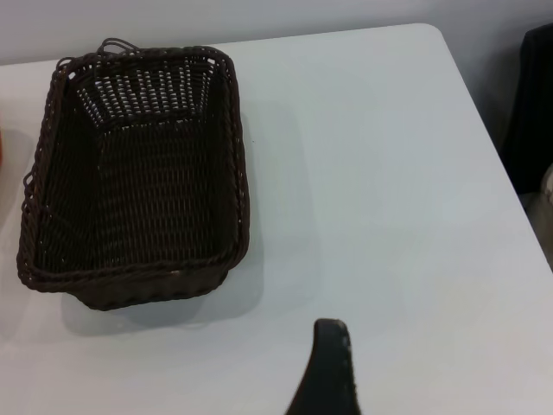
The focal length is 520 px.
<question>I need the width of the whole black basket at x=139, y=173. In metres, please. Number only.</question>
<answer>0.201</answer>
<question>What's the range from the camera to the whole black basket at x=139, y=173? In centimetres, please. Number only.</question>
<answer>59.1</answer>
